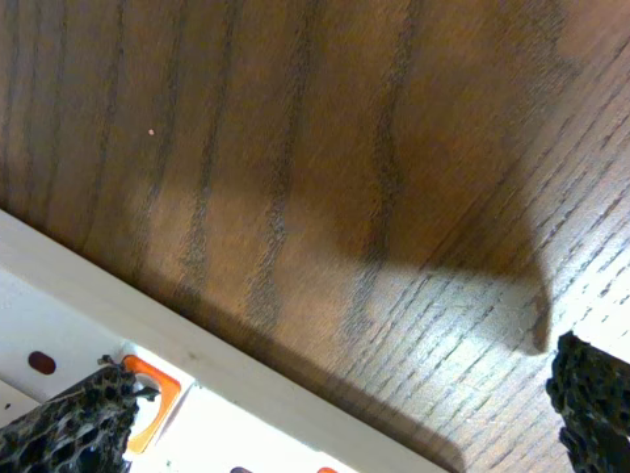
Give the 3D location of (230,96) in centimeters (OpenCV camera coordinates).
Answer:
(-1.9, -3.1, 9.4)

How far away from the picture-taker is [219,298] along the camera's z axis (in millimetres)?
114

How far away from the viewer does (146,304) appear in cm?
11.2

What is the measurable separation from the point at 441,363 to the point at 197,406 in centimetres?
6.1

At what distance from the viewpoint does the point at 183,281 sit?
114mm

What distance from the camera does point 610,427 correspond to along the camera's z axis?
0.075 m

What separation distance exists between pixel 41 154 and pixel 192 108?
0.044 meters

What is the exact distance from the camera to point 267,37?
8.8cm

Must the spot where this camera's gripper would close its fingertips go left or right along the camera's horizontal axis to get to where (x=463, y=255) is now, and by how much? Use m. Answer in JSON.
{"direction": "right", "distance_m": 0.033}

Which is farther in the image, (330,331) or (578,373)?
(330,331)

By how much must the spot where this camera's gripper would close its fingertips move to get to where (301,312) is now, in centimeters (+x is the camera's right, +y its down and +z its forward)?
(-0.5, -1.5, 1.6)

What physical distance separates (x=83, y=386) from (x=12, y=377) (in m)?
0.034

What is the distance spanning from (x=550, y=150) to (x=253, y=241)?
0.069 m

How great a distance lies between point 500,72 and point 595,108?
19 millimetres

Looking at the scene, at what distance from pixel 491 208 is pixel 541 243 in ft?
0.045

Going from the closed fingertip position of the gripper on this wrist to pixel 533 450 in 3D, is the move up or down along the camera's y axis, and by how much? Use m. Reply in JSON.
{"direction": "down", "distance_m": 0.023}

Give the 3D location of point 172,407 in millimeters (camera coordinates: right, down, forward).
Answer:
(-34, 41, 102)

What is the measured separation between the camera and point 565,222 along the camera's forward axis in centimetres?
9.0

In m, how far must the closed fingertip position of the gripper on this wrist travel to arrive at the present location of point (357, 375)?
0.022

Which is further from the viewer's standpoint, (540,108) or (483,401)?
(483,401)

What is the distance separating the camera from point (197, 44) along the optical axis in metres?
0.091

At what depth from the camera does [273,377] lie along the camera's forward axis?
114 millimetres

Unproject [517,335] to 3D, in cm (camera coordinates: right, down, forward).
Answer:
(4.9, 2.4, 10.2)

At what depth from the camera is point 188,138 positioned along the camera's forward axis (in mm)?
99
